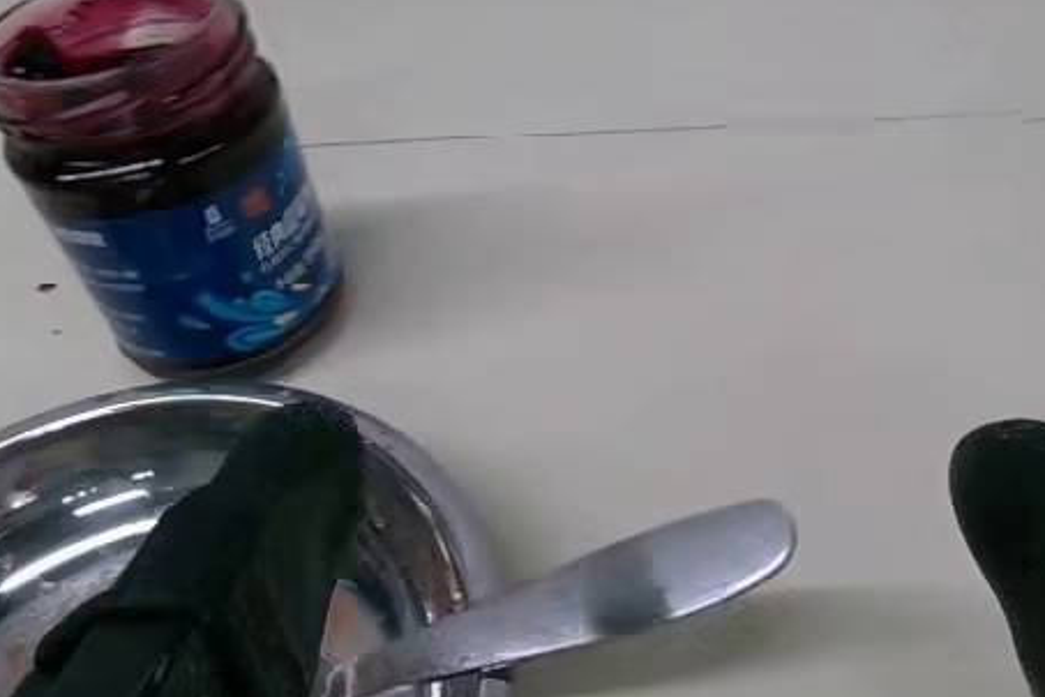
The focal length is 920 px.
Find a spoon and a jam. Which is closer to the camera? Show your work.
Spoon: pixel (679, 568), depth ≈ 15.1 cm
Jam: pixel (134, 100), depth ≈ 17.8 cm
Depths: 15.1 < 17.8
Closer to the camera: spoon
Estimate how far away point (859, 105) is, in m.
0.29
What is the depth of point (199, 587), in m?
0.07
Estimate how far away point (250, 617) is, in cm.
7.2
